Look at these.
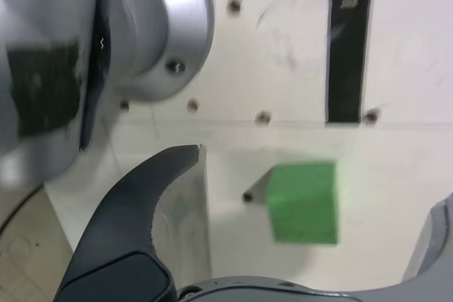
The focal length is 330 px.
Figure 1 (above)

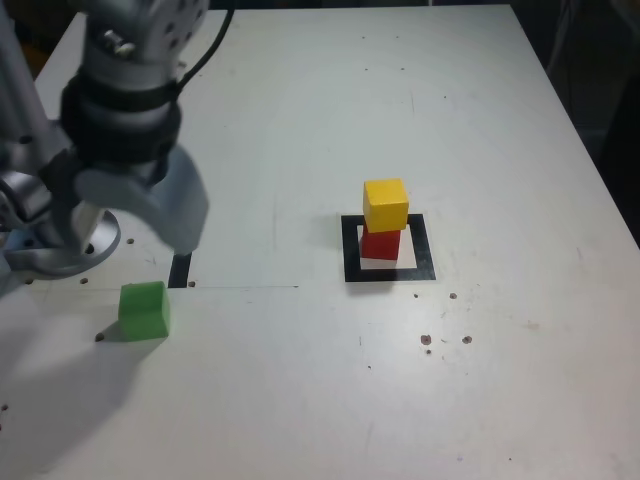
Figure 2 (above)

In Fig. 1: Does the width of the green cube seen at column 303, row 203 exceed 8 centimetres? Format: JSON {"answer": false}
